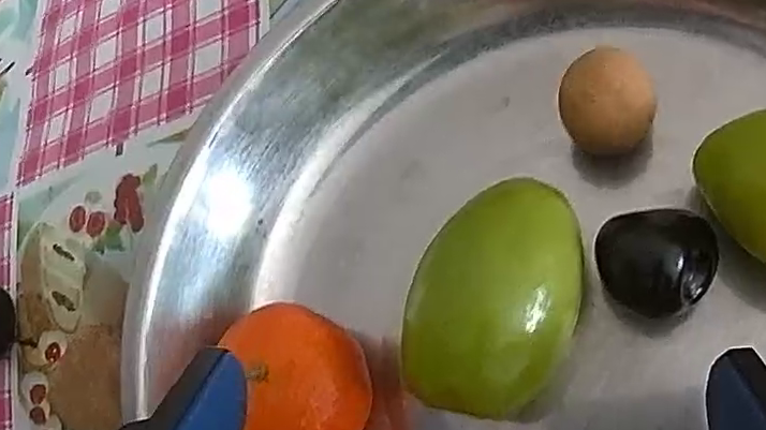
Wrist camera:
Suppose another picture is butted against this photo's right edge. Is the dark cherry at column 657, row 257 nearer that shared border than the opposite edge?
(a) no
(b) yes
b
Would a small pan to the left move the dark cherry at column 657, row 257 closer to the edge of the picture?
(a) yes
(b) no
a
